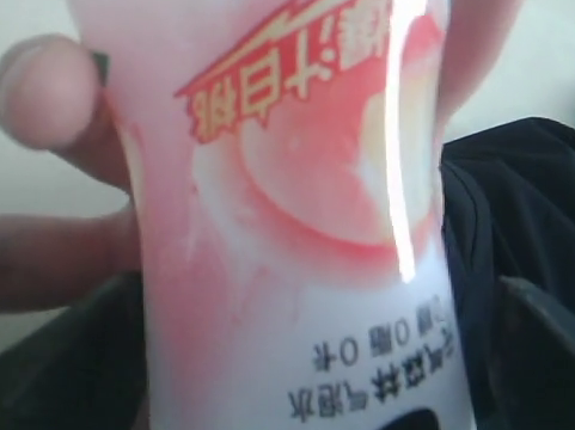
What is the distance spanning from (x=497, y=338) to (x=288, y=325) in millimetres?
52

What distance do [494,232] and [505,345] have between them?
14.4 cm

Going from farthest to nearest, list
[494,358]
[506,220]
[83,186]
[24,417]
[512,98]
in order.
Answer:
[512,98] → [506,220] → [83,186] → [494,358] → [24,417]

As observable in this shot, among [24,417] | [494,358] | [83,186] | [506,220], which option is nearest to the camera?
[24,417]

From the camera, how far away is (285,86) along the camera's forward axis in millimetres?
80

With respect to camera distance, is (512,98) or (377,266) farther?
(512,98)

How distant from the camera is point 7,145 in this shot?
0.18 metres

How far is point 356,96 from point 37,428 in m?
0.06

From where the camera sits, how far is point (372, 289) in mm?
85

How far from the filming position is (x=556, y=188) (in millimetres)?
274

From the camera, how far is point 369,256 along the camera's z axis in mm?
84

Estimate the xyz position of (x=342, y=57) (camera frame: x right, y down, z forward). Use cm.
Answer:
(0.8, -2.2, 8.0)

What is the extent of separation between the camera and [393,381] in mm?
86

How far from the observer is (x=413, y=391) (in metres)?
0.09

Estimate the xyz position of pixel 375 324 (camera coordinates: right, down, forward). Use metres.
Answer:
(0.013, 0.015, 0.085)

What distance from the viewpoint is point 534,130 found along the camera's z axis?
311 millimetres

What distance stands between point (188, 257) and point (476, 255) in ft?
0.54

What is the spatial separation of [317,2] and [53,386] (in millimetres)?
62

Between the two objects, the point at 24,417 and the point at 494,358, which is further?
the point at 494,358

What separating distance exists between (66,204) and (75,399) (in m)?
0.12

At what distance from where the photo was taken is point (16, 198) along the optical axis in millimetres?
185

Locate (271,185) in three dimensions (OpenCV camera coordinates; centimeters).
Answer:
(-0.2, -0.4, 8.2)

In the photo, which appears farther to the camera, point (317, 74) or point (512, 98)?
point (512, 98)
